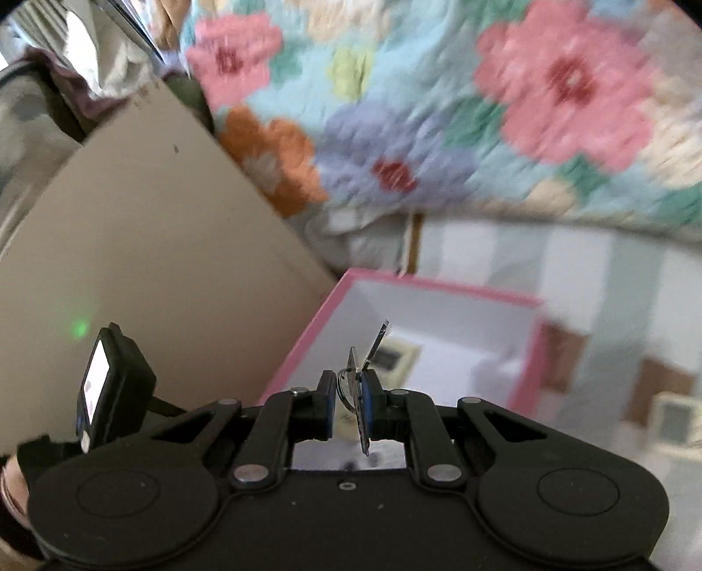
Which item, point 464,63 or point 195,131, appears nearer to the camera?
point 464,63

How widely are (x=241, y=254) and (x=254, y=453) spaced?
279mm

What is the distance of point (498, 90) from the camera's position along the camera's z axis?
20.1 centimetres

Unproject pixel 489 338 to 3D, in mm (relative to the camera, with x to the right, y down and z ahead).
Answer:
(131, 31, 281)

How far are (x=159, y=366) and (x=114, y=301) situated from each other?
81mm

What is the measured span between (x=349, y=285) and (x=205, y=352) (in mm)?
167

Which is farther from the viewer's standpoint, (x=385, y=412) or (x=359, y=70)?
(x=359, y=70)

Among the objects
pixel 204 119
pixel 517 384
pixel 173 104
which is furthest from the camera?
pixel 204 119

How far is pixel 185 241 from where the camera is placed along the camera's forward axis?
27.6cm

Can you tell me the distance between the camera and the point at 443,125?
23.4cm

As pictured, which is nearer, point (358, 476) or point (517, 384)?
point (358, 476)

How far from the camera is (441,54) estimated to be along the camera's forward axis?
19.1 centimetres

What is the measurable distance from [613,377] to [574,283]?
102 millimetres

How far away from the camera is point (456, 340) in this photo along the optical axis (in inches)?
12.64

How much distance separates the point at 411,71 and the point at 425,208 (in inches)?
5.74

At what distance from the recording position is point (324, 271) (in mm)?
385

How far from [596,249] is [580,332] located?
8.3 centimetres

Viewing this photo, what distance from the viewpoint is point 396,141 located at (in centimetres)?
25.3

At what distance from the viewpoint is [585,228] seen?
0.831ft

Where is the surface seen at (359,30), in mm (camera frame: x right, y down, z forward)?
(10, -235, 208)

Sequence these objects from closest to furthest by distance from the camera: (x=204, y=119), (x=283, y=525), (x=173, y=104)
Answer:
(x=283, y=525) < (x=173, y=104) < (x=204, y=119)

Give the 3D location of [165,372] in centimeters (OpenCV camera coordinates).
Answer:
(-18.5, 6.9, 29.3)

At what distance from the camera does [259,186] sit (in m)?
0.37
